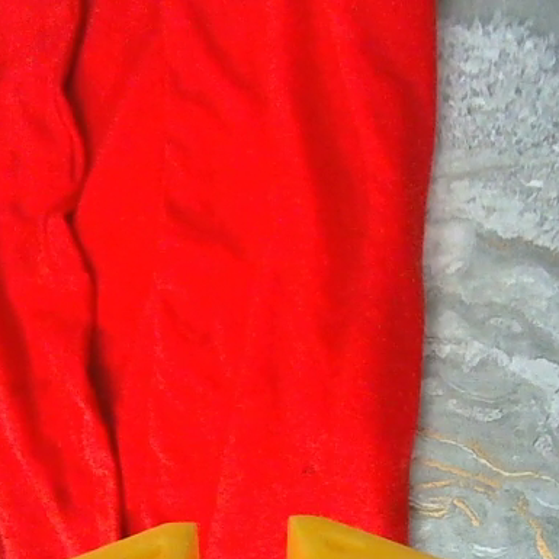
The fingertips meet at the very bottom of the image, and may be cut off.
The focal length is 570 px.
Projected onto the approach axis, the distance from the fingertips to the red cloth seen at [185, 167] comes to 13.1 cm.
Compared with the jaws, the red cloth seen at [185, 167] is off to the left.
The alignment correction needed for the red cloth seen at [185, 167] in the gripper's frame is 1.8 cm left and 4.0 cm up.
